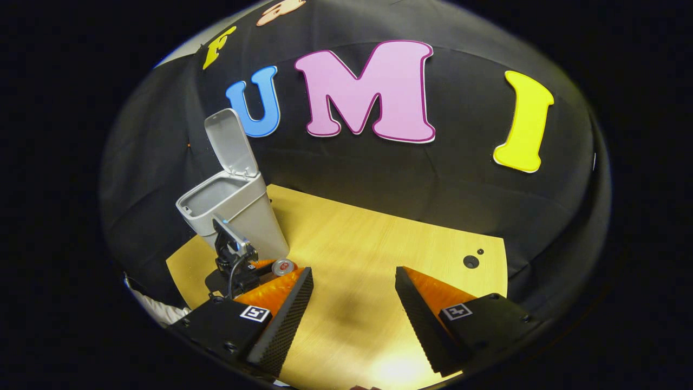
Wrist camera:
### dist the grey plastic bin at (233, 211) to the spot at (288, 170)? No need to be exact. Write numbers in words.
Sixteen inches.

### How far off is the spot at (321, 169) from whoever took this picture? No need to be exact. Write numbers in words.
Twenty-two inches.

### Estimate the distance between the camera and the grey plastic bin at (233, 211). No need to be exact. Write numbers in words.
Eleven inches.

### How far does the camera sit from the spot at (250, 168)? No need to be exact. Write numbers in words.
Fourteen inches.

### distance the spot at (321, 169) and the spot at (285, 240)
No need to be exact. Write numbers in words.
Eleven inches.

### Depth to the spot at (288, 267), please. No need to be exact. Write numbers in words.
Thirteen inches.

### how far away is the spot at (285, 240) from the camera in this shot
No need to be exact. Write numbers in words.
Nineteen inches.

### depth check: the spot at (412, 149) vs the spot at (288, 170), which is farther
The spot at (288, 170).

